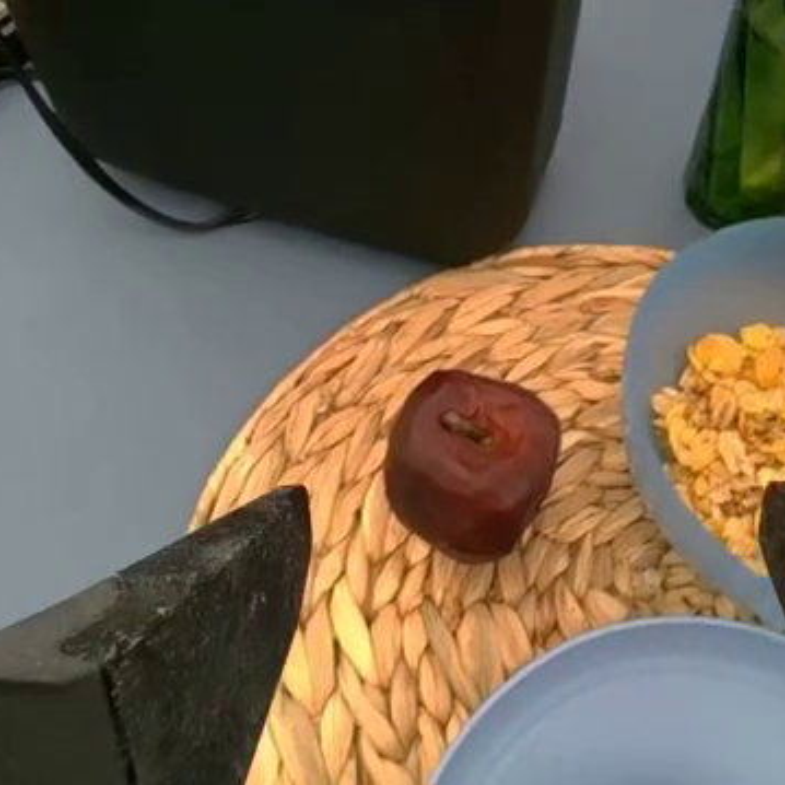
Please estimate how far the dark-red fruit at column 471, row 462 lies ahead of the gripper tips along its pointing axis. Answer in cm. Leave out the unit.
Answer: 10.4
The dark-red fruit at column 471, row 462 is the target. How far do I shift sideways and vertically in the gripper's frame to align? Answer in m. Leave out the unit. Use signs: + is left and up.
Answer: [0.013, -0.038]
